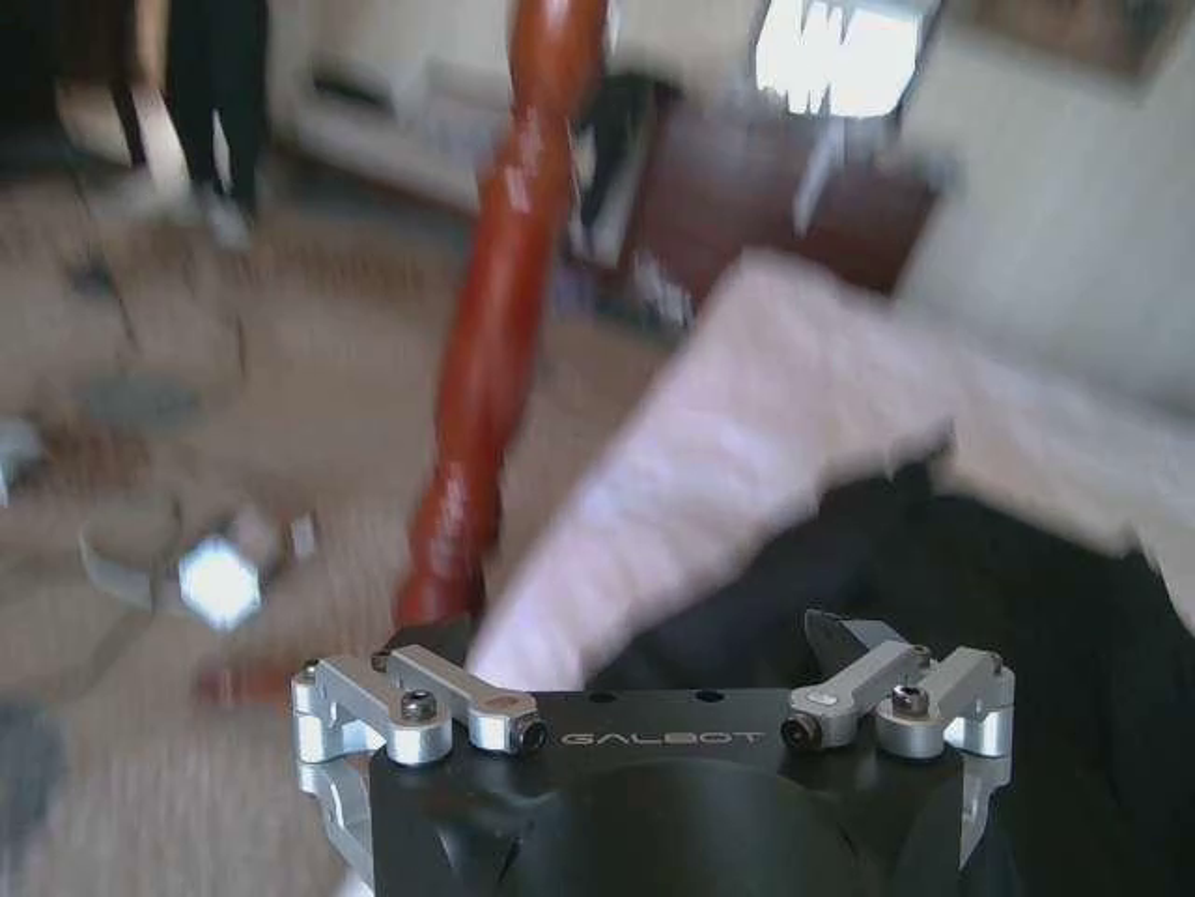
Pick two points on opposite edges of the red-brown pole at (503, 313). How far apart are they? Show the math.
True size ≈ 7.5 cm
Edge pixels: (460, 305), (541, 321)
Apparent size = √((541 − 460)² + (321 − 305)²) = 83 px
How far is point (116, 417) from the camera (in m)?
1.572
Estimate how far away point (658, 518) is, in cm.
61.5
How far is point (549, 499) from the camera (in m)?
1.796
